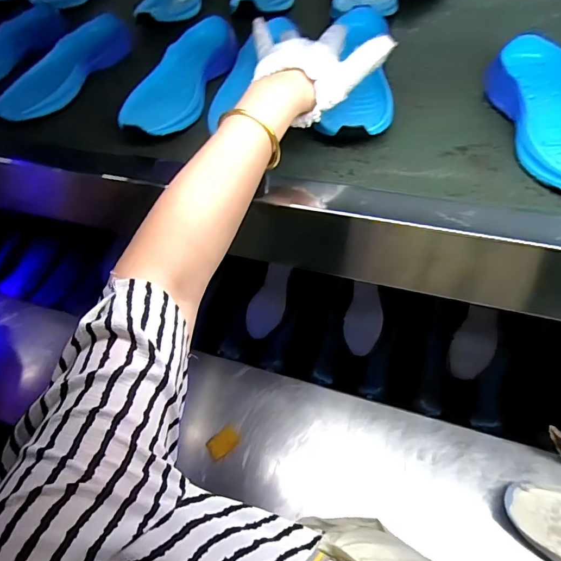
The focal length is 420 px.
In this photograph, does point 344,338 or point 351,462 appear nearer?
point 351,462

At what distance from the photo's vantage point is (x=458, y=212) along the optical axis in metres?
0.394

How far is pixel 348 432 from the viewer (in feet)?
2.302

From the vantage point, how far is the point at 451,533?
617 millimetres

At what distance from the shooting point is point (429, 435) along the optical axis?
69.0 cm

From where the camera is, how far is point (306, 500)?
0.655 meters

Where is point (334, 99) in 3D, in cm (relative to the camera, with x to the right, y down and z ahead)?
(4.9, -16.6, 40.2)

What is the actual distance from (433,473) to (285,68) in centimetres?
59.6

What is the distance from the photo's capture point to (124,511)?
6.88 inches

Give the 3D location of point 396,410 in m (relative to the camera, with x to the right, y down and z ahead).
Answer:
(0.191, 0.217, 0.719)

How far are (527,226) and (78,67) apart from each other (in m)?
0.611

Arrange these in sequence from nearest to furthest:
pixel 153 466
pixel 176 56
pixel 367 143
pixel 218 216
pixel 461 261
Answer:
pixel 153 466 → pixel 218 216 → pixel 367 143 → pixel 176 56 → pixel 461 261

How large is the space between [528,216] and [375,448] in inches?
17.43

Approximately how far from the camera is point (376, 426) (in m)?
0.705

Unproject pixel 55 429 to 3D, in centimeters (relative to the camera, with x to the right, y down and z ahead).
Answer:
(-10.9, 7.2, 19.4)

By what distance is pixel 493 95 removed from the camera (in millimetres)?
487

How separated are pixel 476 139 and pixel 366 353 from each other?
1.531 ft

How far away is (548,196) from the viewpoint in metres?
0.405

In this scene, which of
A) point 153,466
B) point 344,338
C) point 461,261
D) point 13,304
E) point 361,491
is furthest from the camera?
point 13,304

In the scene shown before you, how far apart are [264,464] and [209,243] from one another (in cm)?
48.3

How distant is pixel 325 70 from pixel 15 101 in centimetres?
42.2

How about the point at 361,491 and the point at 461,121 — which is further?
the point at 361,491

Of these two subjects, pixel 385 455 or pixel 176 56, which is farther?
pixel 385 455
